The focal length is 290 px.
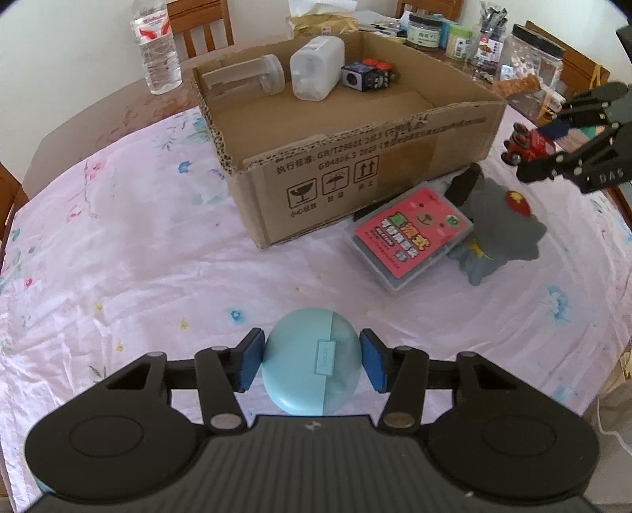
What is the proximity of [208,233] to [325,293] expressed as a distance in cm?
10.4

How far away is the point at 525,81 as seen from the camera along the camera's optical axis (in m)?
0.304

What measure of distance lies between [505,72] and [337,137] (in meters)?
0.420

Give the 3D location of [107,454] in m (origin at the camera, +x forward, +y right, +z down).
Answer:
(0.040, -0.042, 0.039)

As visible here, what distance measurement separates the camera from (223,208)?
0.233 m

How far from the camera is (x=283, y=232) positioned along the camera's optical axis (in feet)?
0.664

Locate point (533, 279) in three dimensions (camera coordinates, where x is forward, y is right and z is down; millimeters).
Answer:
(189, 178, 12)

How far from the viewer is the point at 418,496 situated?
36 millimetres

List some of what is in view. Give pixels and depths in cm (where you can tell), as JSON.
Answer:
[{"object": "water bottle", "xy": [156, 43]}, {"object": "black cube toy", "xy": [367, 75], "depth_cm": 29.0}, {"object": "white bottle", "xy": [316, 71], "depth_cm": 26.5}, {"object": "box", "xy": [356, 174], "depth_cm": 18.8}, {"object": "grey plush toy", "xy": [502, 225], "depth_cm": 14.8}, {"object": "pink card case", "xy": [409, 233], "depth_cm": 19.0}]

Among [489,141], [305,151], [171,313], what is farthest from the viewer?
[489,141]

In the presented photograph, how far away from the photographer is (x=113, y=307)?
0.609 ft

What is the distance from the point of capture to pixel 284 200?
177 millimetres

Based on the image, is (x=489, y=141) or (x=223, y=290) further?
(x=489, y=141)

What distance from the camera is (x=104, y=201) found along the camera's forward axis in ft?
0.812

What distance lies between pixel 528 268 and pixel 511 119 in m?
0.267

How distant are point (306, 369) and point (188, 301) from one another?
0.105 meters

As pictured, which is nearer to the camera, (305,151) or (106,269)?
(305,151)

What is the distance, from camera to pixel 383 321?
0.180 m
